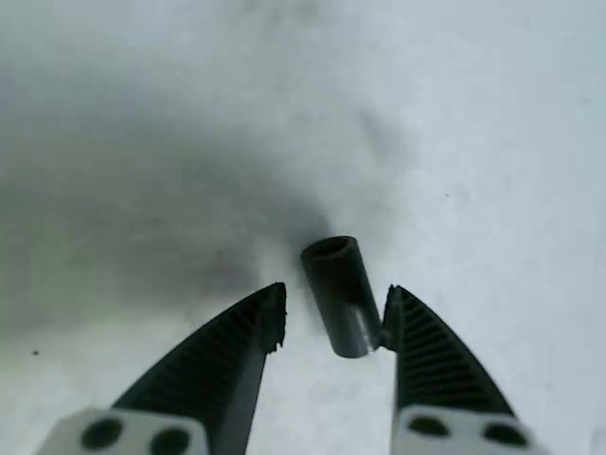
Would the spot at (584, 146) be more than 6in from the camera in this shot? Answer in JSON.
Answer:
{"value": true}
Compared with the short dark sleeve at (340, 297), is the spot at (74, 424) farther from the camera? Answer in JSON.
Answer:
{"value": false}
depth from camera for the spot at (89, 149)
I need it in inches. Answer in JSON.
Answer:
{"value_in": 3.7}
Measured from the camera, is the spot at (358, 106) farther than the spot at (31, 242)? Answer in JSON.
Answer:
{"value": true}
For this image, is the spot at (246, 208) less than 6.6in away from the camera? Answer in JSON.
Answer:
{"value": true}
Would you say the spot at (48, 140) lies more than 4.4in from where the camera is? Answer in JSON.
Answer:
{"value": false}
